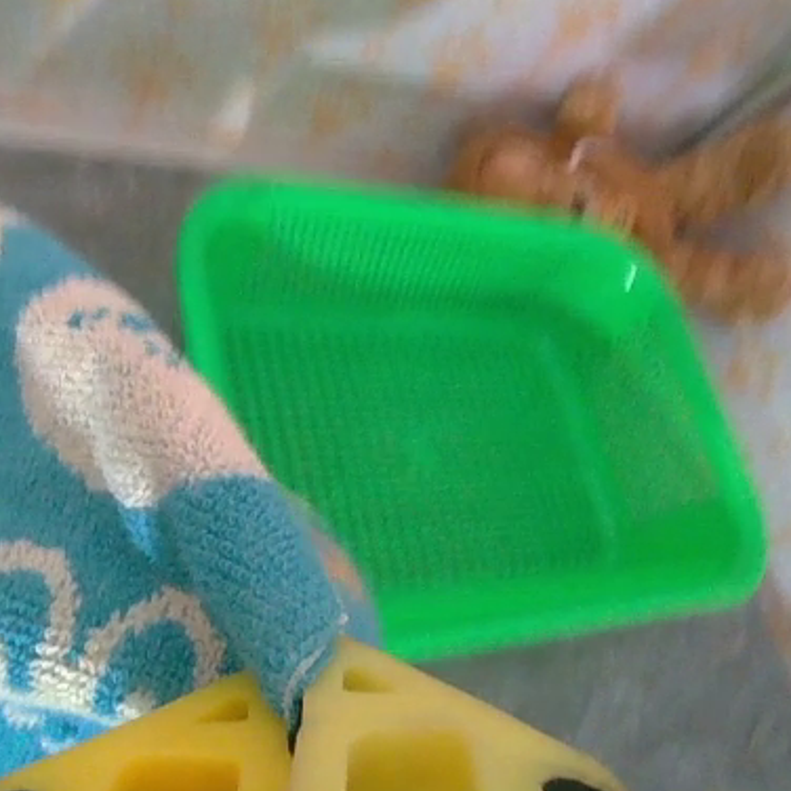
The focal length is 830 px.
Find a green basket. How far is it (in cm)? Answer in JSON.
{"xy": [474, 381], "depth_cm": 59.4}
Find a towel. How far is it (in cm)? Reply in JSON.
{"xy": [72, 571], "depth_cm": 9.5}
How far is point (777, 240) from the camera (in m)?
0.690
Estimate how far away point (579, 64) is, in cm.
62.9
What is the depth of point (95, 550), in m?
0.096
